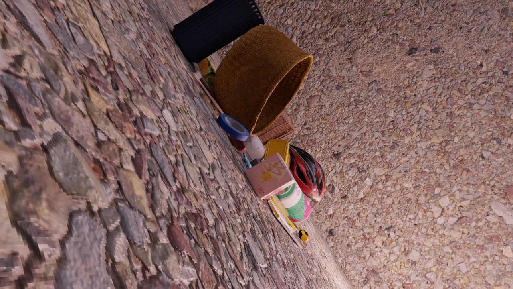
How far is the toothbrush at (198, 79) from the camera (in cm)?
105.8
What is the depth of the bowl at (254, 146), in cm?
122.8
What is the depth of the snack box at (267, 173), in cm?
91.4
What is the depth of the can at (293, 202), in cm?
117.0
